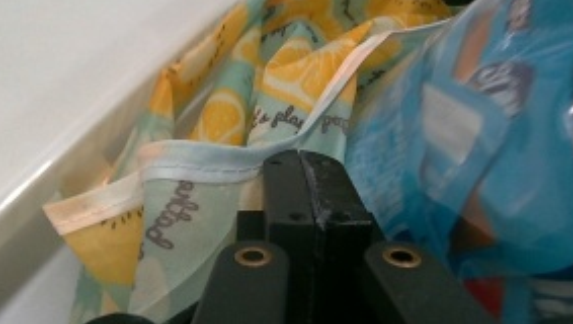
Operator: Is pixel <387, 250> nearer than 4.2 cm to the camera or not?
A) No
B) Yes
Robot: A
